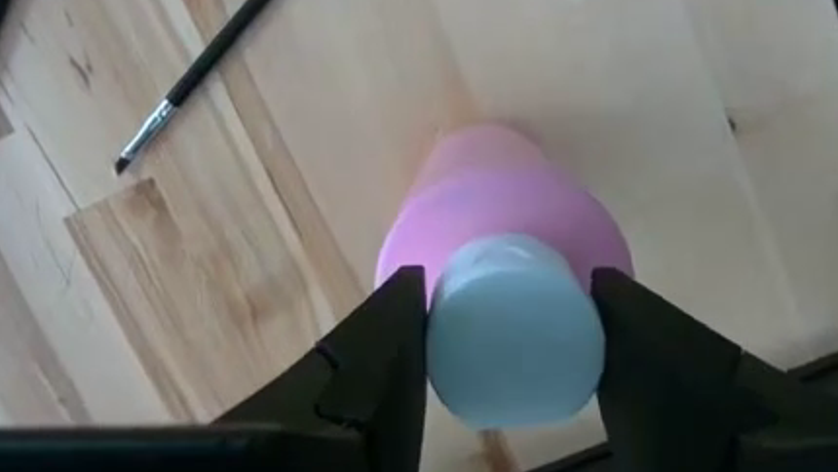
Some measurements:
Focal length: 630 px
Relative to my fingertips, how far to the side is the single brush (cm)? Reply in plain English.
With respect to the gripper tips, the lateral displacement of the single brush is 9.6 cm left.
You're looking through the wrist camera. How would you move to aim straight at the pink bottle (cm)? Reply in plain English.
In the plane at right angles to the fingers, the tool must move to align with the pink bottle by 0.1 cm left and 1.3 cm up.
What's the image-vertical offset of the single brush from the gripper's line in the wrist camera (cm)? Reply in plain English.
To line the gripper up with the single brush in its own frame, it must move 3.3 cm up.
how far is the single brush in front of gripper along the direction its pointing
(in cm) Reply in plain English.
The single brush lies ahead of the gripper tips, along the gripper axis, by 15.6 cm.
